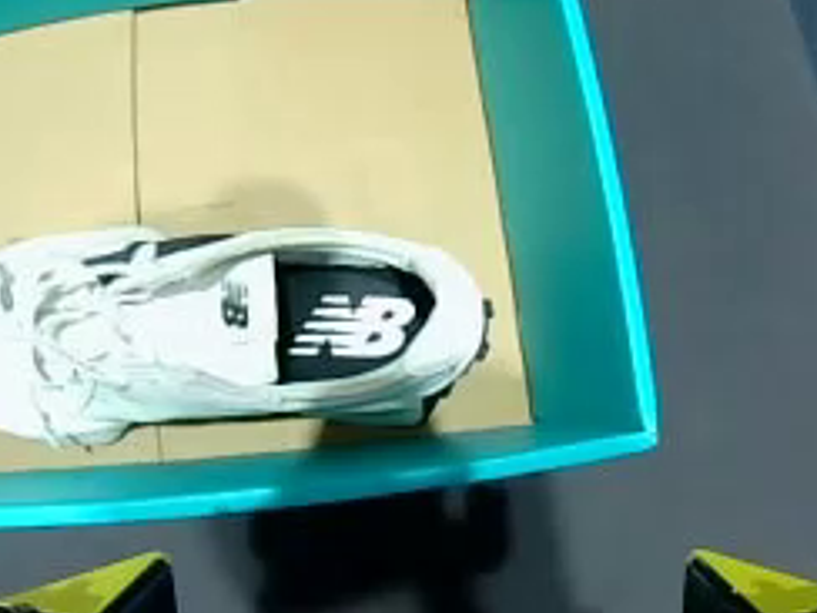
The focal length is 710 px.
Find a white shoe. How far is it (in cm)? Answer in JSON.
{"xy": [195, 329], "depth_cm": 28.2}
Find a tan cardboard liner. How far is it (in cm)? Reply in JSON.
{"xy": [313, 95], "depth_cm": 40.3}
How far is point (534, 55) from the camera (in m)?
0.33
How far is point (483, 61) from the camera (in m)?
0.41
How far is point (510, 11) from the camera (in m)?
0.35
